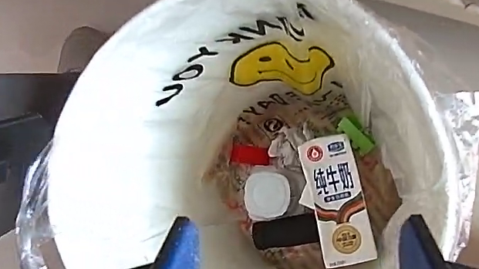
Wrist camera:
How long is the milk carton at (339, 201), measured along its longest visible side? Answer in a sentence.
At its longest, the milk carton at (339, 201) measures roughly 12.5 centimetres.
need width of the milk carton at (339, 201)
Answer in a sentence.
The milk carton at (339, 201) measures 5.0 centimetres across.
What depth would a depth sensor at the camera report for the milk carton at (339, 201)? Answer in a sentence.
The camera sees the milk carton at (339, 201) at a depth of 43.6 centimetres.
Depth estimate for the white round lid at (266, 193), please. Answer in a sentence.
Along the camera's viewing axis, the white round lid at (266, 193) is 47.9 centimetres out.
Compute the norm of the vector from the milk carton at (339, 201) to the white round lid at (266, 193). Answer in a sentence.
The milk carton at (339, 201) and the white round lid at (266, 193) are 8.3 centimetres apart.
